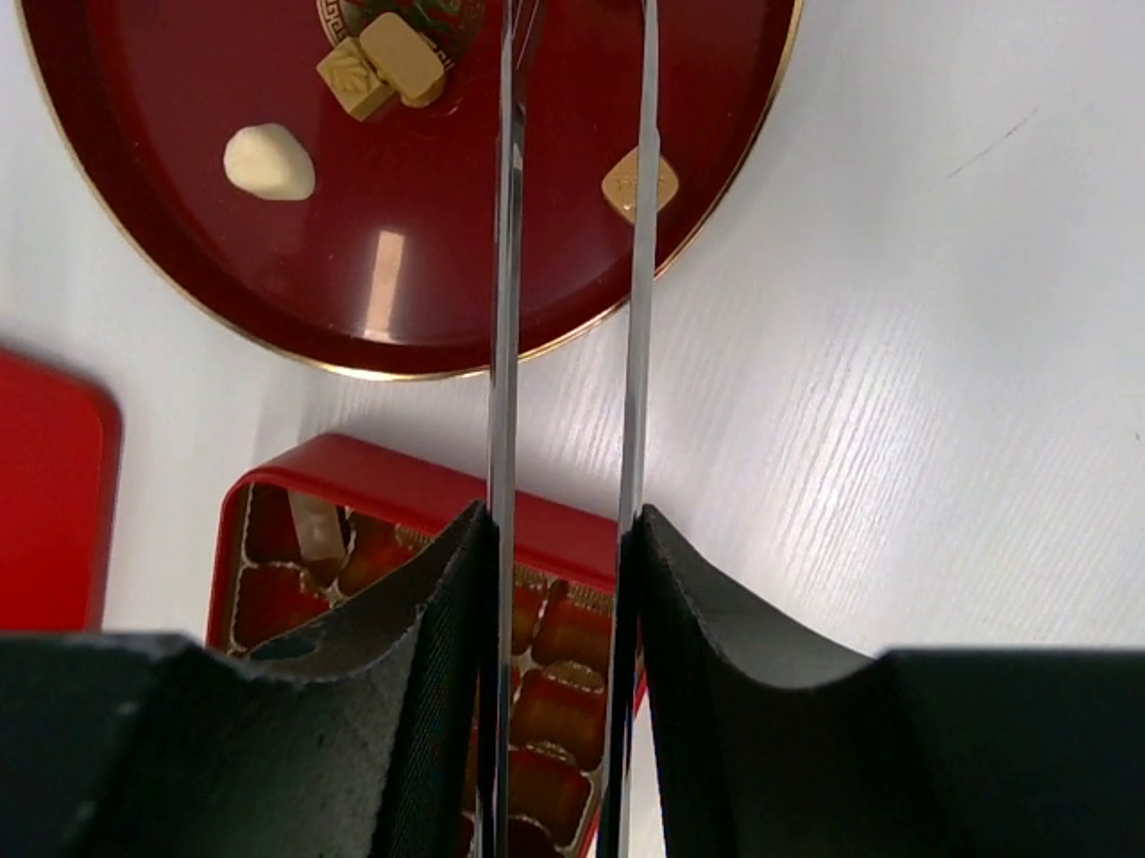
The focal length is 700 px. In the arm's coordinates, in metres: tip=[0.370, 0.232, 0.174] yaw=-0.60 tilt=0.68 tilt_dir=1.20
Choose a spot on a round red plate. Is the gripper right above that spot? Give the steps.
Round red plate: pixel (367, 276)
Spot straight below the gripper: (633, 393)
Error right in the image ≈ -0.115 m
Error up in the image ≈ 0.047 m
Image right, in the arm's axes = (cos(yaw), sin(yaw)) = (cos(-0.60), sin(-0.60)) = (0.825, -0.565)
Image up, in the arm's axes = (-sin(yaw), cos(yaw)) = (0.565, 0.825)
Move = error right × image right + error up × image up = -0.115 × (0.825, -0.565) + 0.047 × (0.565, 0.825) = (-0.068, 0.104) m
New position = tip + move = (0.370, 0.232) + (-0.068, 0.104) = (0.302, 0.336) m
Length of the move = √((-0.068)² + 0.104²) = 0.124 m
Lined up (within 0.02 m)? 0.124 ≥ 0.02, so no
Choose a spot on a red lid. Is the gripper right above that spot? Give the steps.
Red lid: pixel (61, 420)
Spot straight below the gripper: (633, 393)
Error right in the image ≈ -0.284 m
Error up in the image ≈ -0.024 m
Image right, in the arm's axes = (cos(yaw), sin(yaw)) = (cos(-0.60), sin(-0.60)) = (0.825, -0.565)
Image up, in the arm's axes = (-sin(yaw), cos(yaw)) = (0.565, 0.825)
Move = error right × image right + error up × image up = -0.284 × (0.825, -0.565) + (-0.024) × (0.565, 0.825) = (-0.248, 0.141) m
New position = tip + move = (0.370, 0.232) + (-0.248, 0.141) = (0.122, 0.373) m
Length of the move = √((-0.248)² + 0.141²) = 0.285 m
Lined up (within 0.02 m)? 0.285 ≥ 0.02, so no
